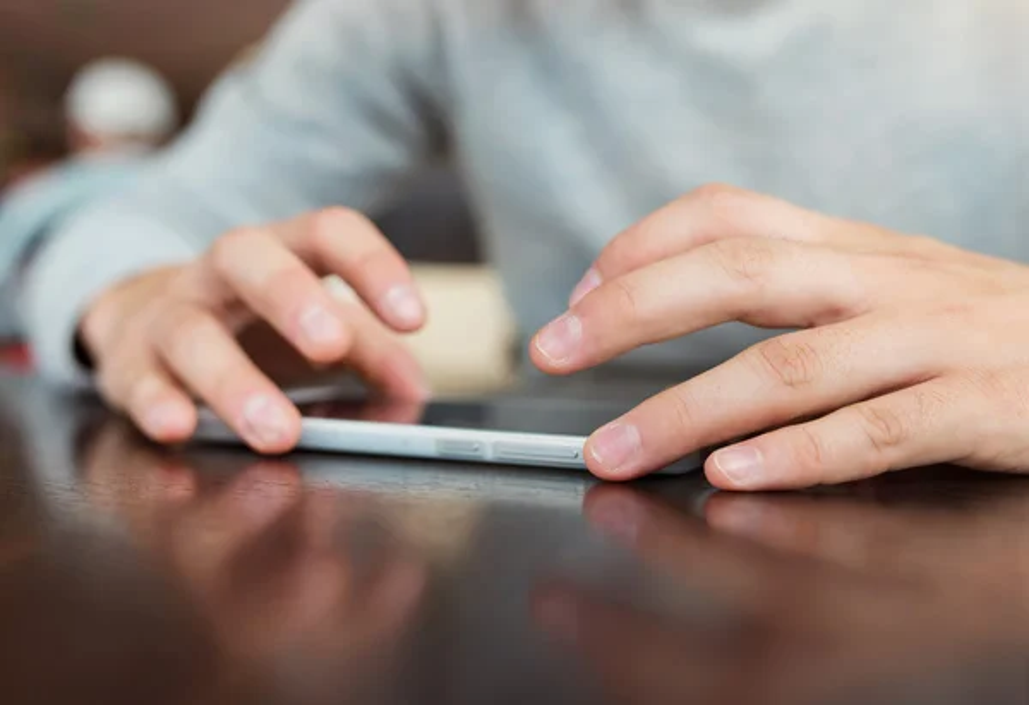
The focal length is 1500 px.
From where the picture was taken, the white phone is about 40.0 cm away.
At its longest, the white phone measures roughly 13.8 cm.
